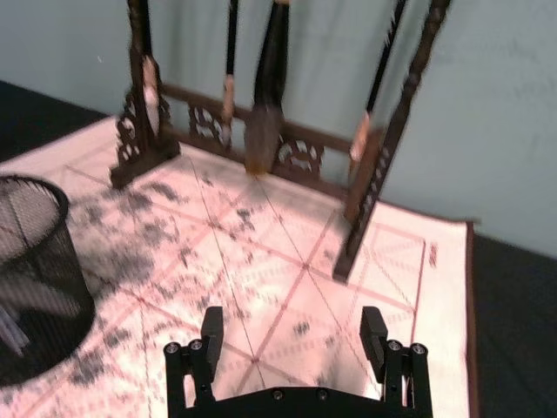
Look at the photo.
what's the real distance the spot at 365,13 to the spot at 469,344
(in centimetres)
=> Approximately 31.3 cm
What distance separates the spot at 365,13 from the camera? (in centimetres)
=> Approximately 32.6 cm
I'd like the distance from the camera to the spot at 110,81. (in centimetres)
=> Approximately 46.8 cm
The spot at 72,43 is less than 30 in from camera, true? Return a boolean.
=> True
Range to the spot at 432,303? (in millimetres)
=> Approximately 298 mm
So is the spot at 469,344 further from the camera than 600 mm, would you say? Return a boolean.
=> False
